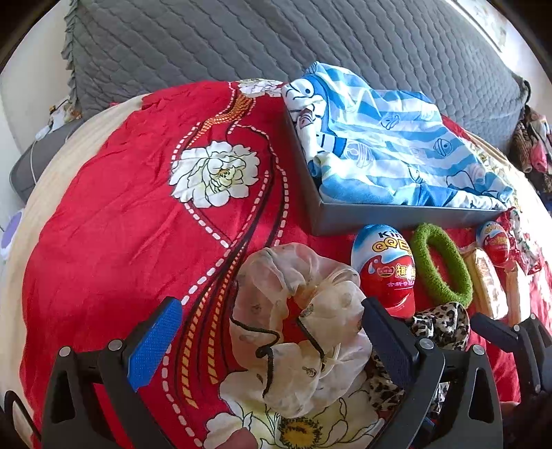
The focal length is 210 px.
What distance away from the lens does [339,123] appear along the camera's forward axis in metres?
0.27

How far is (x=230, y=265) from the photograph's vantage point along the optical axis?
0.466 ft

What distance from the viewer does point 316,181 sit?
15.2cm

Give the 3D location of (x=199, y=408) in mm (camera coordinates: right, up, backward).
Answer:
(-43, -100, -89)

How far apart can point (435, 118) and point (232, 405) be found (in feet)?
1.54

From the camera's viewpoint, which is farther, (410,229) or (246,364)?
(410,229)

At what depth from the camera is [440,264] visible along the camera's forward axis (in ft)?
0.51

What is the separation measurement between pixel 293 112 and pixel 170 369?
0.847 feet

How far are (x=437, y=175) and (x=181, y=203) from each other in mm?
318

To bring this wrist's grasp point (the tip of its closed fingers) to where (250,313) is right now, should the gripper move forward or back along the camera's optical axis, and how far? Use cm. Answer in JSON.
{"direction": "back", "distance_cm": 1.9}

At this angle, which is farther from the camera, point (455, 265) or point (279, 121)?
point (279, 121)

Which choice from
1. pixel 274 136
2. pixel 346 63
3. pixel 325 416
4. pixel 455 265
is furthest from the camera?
pixel 346 63

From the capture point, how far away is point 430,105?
237 mm

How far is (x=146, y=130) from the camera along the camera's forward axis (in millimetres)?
215

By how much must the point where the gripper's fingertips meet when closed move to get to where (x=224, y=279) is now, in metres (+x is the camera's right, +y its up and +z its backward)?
(-0.031, 0.006, -0.006)

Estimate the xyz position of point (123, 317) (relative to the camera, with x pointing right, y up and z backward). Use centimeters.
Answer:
(-10.0, -5.4, -10.9)

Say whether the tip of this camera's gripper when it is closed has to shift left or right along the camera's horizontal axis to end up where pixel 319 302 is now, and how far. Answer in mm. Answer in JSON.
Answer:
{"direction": "right", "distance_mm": 22}

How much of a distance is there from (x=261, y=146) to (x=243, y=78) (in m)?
0.35

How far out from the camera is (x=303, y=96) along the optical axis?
212 millimetres

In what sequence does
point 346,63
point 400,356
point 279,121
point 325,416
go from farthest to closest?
point 346,63 → point 279,121 → point 325,416 → point 400,356

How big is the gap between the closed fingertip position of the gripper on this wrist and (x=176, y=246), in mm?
77

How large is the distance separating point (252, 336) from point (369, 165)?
0.711 ft

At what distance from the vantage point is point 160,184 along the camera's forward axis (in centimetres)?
17.1

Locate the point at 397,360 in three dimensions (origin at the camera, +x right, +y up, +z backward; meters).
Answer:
(0.050, -0.050, -0.065)

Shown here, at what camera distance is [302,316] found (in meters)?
0.09

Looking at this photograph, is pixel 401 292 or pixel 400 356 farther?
pixel 401 292

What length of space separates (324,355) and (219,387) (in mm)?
64
